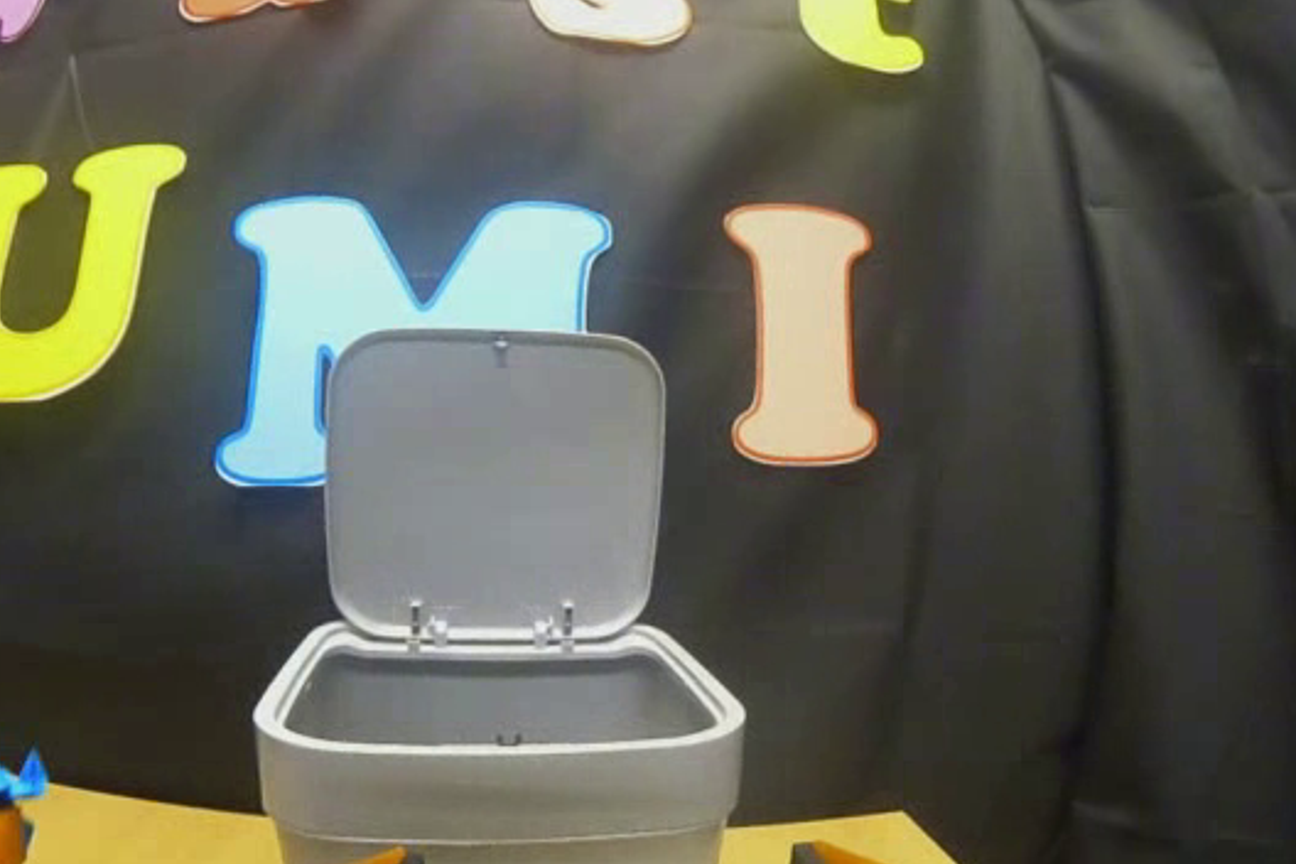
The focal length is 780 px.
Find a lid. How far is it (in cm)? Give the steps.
Pixel: (492, 428)
Endpoints: (325, 485), (659, 485)
Apparent size = 659 - 325 = 334 px
True size ≈ 19.3 cm
Depth = focal length * true size / apparent size = 780 * 19.3 / 334 = 45.1 cm
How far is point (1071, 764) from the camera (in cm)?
81.9
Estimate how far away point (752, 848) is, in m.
0.696
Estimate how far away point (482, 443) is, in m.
0.425
